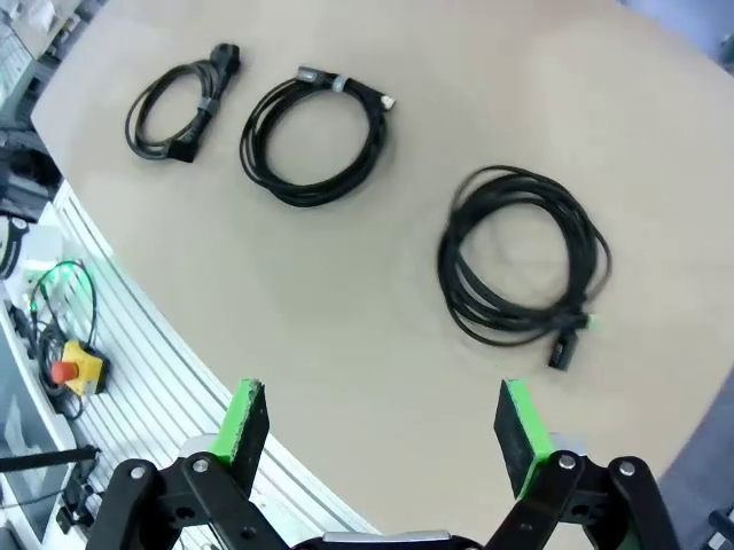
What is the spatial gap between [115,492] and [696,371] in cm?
39.8

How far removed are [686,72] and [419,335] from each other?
0.40m

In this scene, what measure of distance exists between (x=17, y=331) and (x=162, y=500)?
3.364 feet

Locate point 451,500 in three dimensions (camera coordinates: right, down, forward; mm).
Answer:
(71, 189, 319)

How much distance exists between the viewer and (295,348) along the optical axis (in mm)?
380

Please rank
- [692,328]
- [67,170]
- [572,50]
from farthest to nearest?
[67,170]
[572,50]
[692,328]

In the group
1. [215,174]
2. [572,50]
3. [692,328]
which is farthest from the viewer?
[215,174]

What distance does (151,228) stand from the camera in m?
0.46

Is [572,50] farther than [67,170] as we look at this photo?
No

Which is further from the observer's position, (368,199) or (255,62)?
(255,62)

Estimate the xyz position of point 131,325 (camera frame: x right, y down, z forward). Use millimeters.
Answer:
(-409, 77, 634)

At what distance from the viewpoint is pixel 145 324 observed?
2.047 feet

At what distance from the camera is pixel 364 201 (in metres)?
0.38

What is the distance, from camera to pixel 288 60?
0.43m

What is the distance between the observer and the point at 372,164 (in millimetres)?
374

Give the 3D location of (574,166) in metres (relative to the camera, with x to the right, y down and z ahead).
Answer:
(0.183, -0.102, 0.330)

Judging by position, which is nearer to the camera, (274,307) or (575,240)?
(575,240)

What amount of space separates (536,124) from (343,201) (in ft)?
0.65

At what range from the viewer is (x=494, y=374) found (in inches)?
12.87

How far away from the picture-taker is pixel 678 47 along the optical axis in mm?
306

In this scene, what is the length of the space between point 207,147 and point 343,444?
362 millimetres

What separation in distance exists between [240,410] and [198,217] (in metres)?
0.37

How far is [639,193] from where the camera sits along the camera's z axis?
0.31 meters
